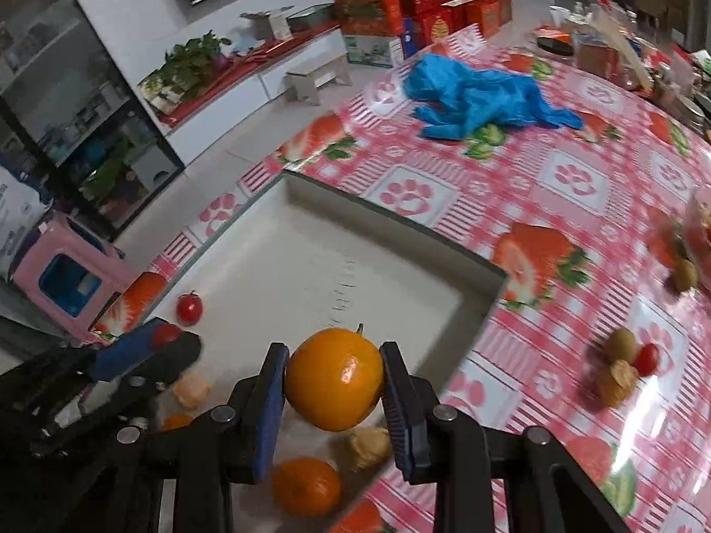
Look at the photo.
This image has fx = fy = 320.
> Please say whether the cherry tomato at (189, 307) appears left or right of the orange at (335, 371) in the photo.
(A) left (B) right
(A) left
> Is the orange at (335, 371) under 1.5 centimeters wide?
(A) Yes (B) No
(B) No
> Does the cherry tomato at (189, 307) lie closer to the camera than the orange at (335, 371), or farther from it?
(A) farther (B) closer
(A) farther
